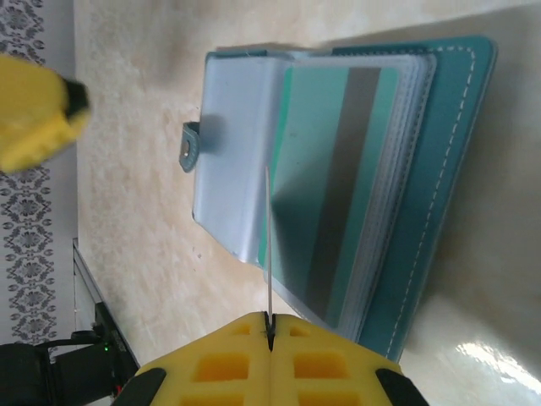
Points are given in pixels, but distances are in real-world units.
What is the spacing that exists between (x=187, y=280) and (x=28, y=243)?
19.69 inches

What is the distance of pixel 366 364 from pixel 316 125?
0.080 metres

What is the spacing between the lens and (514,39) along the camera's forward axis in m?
0.085

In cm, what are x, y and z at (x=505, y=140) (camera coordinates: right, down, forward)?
(6.3, -1.8, 8.8)

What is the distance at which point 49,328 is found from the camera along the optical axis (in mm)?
652

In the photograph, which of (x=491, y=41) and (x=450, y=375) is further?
(x=450, y=375)

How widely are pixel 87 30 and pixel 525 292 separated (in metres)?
0.535

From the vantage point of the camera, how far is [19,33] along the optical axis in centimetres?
50.1

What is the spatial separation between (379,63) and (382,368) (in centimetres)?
8.1

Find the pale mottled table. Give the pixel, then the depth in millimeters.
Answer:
[127, 211], 354 millimeters

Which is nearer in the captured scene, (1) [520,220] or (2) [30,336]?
(1) [520,220]

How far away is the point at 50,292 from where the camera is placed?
634 millimetres

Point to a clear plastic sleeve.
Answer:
[232,169]

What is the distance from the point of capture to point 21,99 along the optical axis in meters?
0.136

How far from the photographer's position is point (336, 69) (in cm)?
11.0

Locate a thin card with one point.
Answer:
(268, 245)

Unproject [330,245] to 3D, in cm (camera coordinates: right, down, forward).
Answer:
(2.1, 1.3, 11.5)

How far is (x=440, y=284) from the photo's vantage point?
4.10 inches

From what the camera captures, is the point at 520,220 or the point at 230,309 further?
the point at 230,309

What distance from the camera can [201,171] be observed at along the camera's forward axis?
19.9 centimetres
